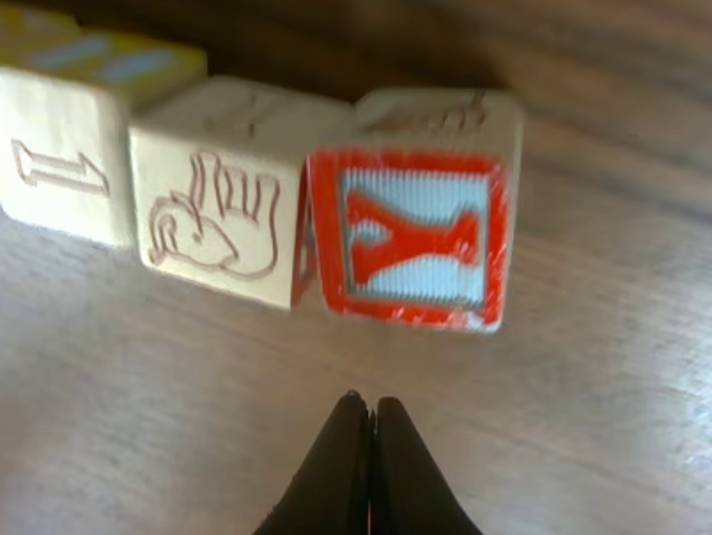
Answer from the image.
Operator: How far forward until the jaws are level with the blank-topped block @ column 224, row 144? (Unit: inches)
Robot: approximately 0.6 in
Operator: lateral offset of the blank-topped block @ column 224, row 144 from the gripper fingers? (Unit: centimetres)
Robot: left 2.2 cm
